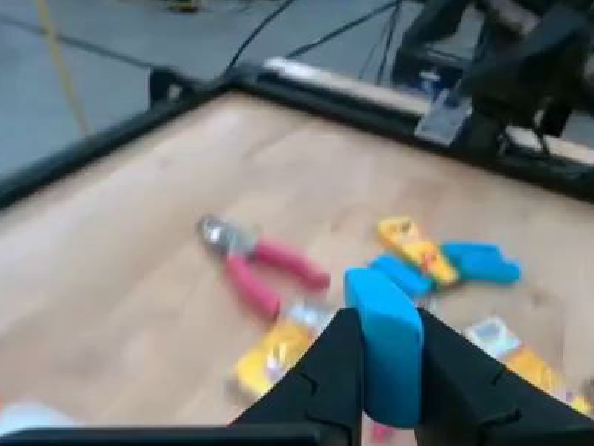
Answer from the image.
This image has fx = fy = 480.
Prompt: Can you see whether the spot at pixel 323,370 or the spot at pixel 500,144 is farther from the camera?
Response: spot at pixel 500,144

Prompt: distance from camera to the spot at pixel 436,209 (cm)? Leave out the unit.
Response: 51.1

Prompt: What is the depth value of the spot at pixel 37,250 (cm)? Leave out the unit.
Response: 40.6

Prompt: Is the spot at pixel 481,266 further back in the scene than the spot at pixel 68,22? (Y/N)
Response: N

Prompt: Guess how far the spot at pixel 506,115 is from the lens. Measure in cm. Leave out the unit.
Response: 56.9

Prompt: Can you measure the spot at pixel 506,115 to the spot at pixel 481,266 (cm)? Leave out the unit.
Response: 24.3

